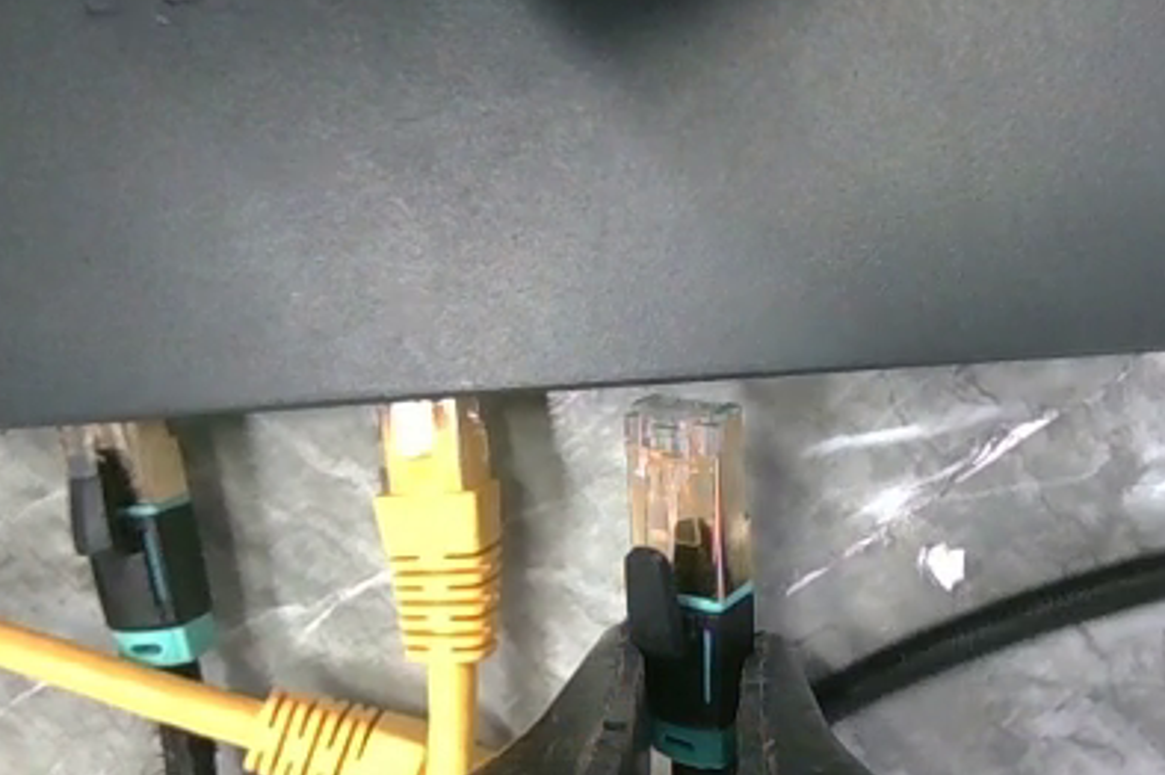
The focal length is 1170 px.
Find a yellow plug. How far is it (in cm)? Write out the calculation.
Location: (436, 513)
Edge pixels: (398, 601), (498, 593)
Apparent size = sqrt((498 - 398)^2 + (601 - 593)^2) = 100 px
True size: about 1.2 cm
Depth = focal length * true size / apparent size = 1170 * 1.2 / 100 = 14.0 cm
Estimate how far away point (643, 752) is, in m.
0.128
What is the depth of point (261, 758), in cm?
15.1
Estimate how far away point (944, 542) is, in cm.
14.9
